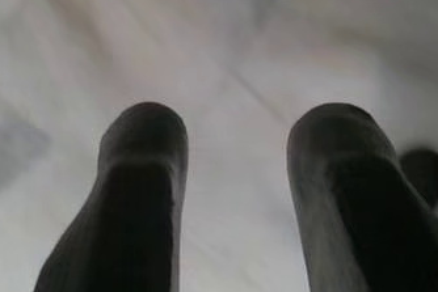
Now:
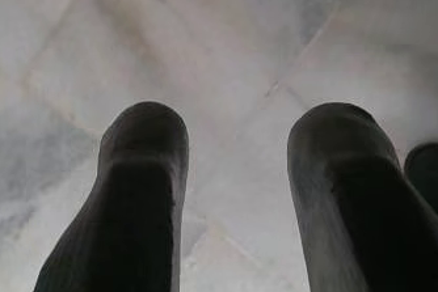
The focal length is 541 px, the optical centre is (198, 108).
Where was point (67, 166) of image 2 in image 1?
[21, 163]
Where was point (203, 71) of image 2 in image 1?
[157, 62]
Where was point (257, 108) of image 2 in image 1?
[211, 98]
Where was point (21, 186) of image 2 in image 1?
out of view
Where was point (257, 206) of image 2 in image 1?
[214, 197]
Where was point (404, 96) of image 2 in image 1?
[356, 82]
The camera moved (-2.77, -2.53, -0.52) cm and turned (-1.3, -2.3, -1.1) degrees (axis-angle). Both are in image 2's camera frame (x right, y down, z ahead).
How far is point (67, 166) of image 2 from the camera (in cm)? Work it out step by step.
Match in image 1: (21, 163)
Lens distortion: small
With the camera's turn undone = (21, 163) rotated by (1.3, 2.3, 1.1) degrees = (44, 147)
Parallax in x = 44 − 67 = -23 px
Pixels from centre = 44 − 198 = -154 px
Depth = (focal length × move right − pixels from centre × move ahead) / parallax = (541 × (-2.77) − (-154) × (-0.52)) / (-23) = (-1498.57 − 80.08) / (-23) = -1578.65 / (-23) = 68.6 cm
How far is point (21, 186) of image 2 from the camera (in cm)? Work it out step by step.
Match in image 1: out of view, so can't triangulate
Estimated depth ≈ 70.6 cm
